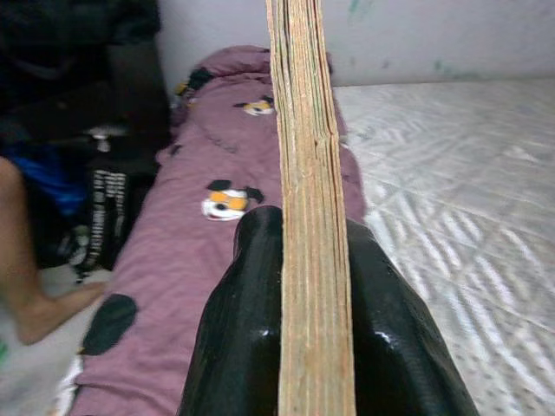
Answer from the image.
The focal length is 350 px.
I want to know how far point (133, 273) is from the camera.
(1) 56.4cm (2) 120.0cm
1
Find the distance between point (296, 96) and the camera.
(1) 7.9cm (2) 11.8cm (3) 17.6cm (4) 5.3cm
1
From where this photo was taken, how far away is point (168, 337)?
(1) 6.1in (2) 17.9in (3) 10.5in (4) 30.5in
2
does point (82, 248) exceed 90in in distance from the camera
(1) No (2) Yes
1
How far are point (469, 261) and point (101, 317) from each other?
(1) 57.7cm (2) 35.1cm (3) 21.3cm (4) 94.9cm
1
